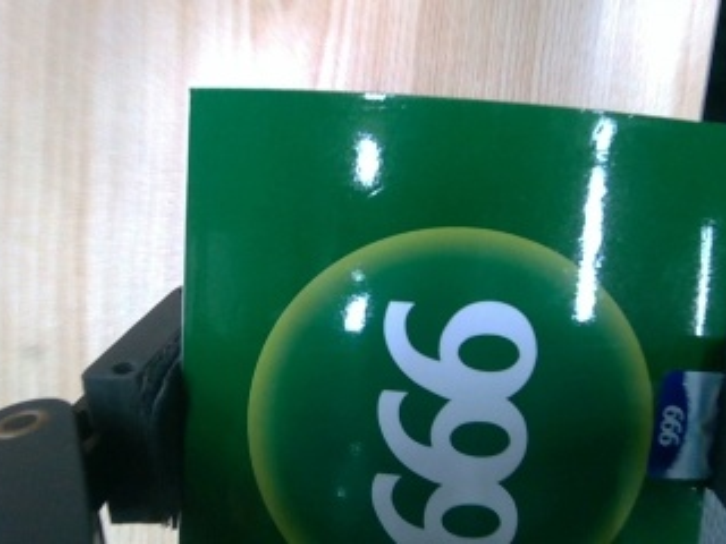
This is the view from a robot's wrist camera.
the green carton seen at 461,341 depth (from camera): 6.7 centimeters.
dist the green carton seen at 461,341 to the spot at pixel 659,495: 3.8 centimeters.
the spot at pixel 266,275 z distance from camera: 6.8 centimeters.
more remote of the spot at pixel 35,257 and the spot at pixel 488,440: The spot at pixel 35,257.
the spot at pixel 141,381 distance from viewpoint: 6.7 centimeters.
